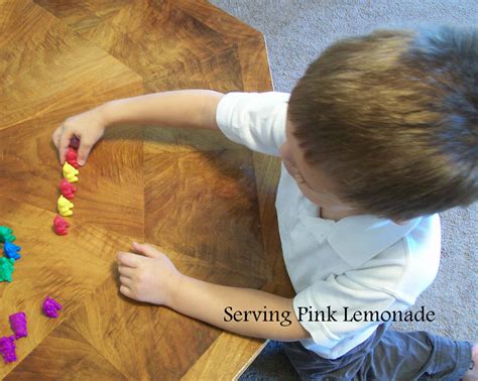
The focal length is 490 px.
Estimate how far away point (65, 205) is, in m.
0.62
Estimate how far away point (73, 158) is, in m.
0.66
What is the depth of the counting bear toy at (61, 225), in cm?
61.1
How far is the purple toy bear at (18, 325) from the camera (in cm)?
56.2
